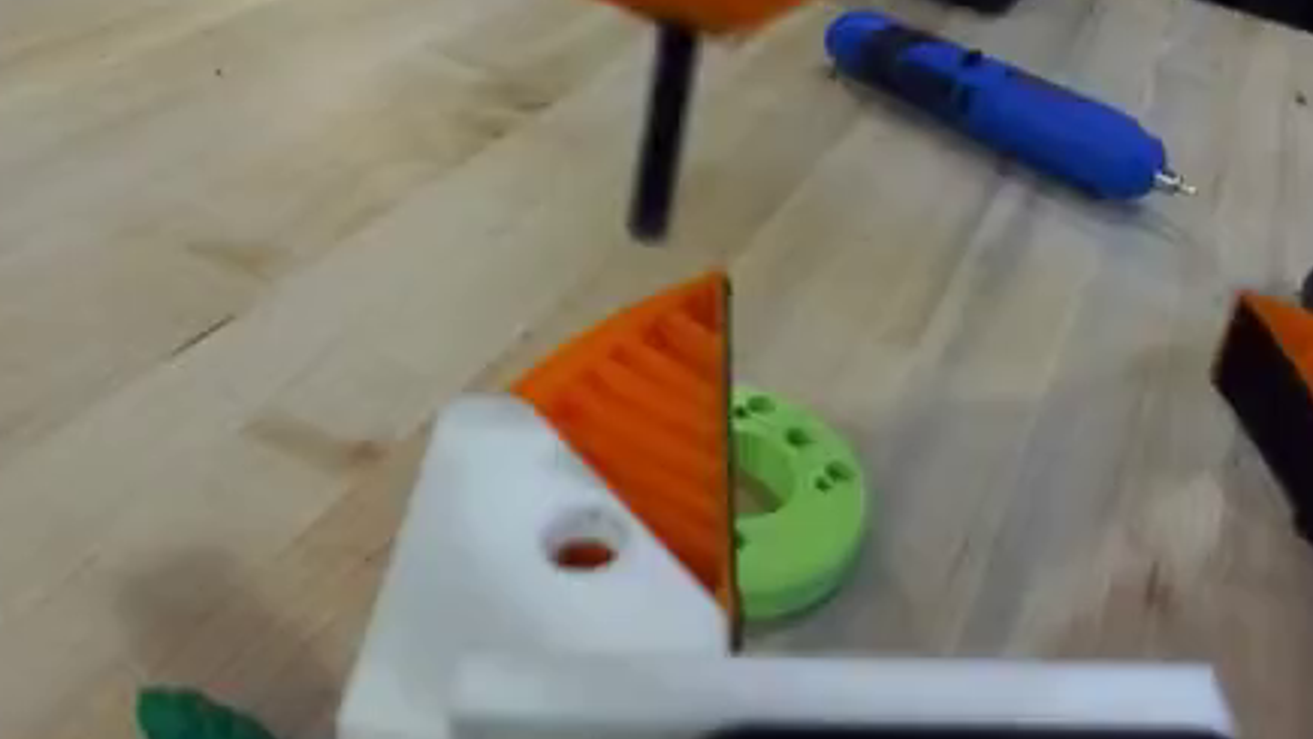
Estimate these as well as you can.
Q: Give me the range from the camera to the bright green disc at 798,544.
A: approximately 34.6 cm
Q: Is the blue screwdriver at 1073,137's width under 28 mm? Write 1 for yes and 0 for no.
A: 0
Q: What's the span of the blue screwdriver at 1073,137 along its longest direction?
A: approximately 22.6 cm
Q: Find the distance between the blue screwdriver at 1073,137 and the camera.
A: approximately 59.0 cm
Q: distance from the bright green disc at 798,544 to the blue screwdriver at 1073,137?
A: approximately 33.4 cm
